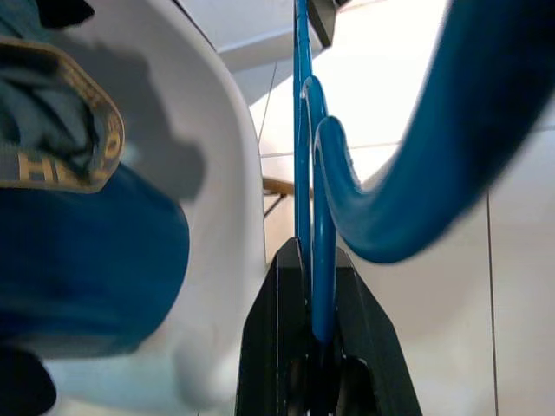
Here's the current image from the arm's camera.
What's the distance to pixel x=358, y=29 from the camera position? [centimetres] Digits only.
96.2
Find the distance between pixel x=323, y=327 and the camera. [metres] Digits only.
0.068
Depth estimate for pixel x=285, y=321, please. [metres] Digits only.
0.069
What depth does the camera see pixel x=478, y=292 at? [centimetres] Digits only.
61.8
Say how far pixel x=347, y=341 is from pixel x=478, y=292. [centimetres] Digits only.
66.2
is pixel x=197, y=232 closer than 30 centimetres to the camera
No
